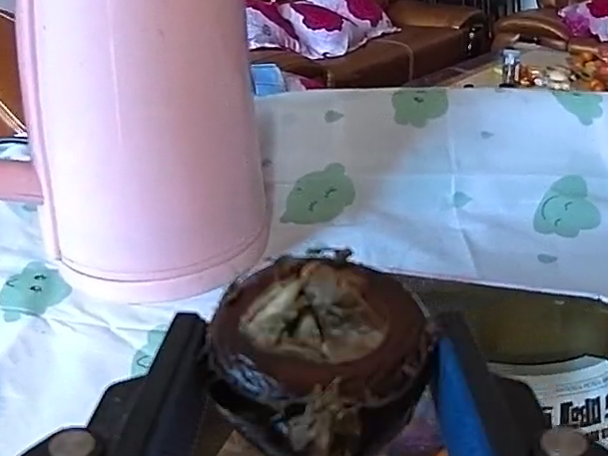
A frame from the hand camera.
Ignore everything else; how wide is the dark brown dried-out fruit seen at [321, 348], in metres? About 0.041 m
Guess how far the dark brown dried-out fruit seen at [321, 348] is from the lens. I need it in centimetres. About 10.1 cm
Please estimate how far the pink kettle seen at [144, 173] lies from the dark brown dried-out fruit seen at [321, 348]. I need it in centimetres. About 23.1 cm
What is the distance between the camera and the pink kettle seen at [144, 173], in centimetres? About 31.1 cm
